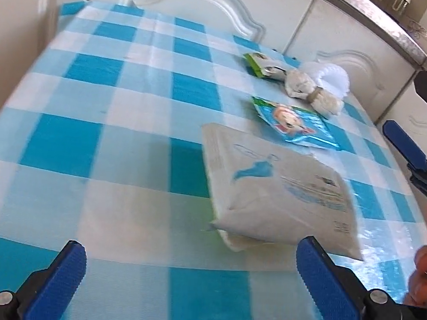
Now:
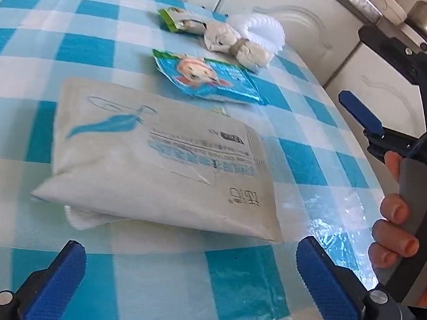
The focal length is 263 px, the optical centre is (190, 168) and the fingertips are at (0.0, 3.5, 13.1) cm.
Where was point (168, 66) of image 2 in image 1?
[267, 114]
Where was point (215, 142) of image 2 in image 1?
[320, 185]
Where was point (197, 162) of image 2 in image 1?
[313, 201]
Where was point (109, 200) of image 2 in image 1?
[268, 229]
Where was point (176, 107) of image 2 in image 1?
[292, 156]
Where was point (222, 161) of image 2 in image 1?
[326, 201]
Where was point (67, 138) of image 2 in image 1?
[233, 180]
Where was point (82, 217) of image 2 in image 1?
[235, 242]
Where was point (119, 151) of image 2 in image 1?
[271, 193]
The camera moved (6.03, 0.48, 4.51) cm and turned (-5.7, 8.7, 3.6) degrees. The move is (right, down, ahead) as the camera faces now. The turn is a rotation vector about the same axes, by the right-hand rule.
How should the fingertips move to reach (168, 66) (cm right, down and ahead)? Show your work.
In image 1: (267, 114)
Lens distortion: too large to triangulate
Depth by eye ≈ 24.2 cm
Right of the camera ≈ -2.2 cm
Down from the camera ≈ -9.9 cm
Offset = (right, down, depth) - fingertips = (-2.2, -9.9, 24.2) - (0.0, 3.5, 13.1) = (-2.2, -13.4, 11.1) cm
Between the fingers? no
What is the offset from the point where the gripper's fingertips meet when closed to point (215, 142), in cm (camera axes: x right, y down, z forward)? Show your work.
In image 1: (320, 185)
Lens distortion: too large to triangulate
Depth by eye ≈ 16.7 cm
Right of the camera = (x - centre x) · depth / focal length = (215 - 190) · 16.7 / 263 = 1.6 cm
Down from the camera = (y - centre y) · depth / focal length = (142 - 168) · 16.7 / 263 = -1.7 cm
Offset = (right, down, depth) - fingertips = (1.6, -1.7, 16.7) - (0.0, 3.5, 13.1) = (1.6, -5.2, 3.6) cm
Between the fingers? no
